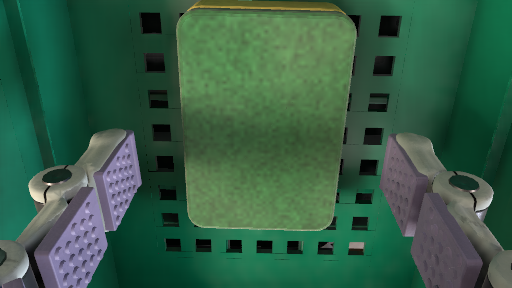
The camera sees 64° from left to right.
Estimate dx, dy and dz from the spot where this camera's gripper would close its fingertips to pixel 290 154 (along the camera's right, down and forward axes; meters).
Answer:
(0.013, -0.005, 0.028)

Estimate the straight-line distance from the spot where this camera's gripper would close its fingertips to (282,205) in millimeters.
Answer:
44

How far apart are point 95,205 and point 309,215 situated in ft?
0.32

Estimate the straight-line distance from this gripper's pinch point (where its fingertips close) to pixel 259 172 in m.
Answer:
0.03

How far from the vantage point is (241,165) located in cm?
17.1

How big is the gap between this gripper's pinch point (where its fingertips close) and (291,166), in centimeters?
3.3

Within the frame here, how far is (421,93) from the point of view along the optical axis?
0.19m

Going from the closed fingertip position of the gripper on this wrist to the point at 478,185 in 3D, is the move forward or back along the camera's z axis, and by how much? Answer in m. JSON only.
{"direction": "back", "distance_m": 0.029}

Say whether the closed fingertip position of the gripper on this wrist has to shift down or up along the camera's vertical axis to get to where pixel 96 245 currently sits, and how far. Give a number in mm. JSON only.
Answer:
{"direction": "down", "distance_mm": 19}

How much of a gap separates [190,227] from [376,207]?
0.329 ft

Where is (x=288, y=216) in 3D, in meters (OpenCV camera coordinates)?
(0.014, 0.032, 0.181)

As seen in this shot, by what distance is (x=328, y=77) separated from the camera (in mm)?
153

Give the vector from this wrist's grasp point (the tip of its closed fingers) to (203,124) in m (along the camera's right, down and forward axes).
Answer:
(-0.022, -0.017, 0.023)

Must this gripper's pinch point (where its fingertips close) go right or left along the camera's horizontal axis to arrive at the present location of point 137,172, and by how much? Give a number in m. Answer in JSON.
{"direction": "left", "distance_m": 0.044}

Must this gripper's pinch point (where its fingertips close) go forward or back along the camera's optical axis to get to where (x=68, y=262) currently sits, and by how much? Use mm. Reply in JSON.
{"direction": "back", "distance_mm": 40}

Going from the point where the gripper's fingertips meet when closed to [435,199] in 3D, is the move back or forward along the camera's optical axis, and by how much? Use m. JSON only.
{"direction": "back", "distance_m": 0.032}

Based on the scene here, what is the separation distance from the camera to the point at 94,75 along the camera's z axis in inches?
7.40

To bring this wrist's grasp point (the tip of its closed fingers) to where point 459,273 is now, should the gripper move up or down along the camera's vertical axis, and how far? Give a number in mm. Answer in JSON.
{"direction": "down", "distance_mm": 20}

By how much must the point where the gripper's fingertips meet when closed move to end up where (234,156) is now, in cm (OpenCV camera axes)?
(-1.0, -0.4, 2.9)
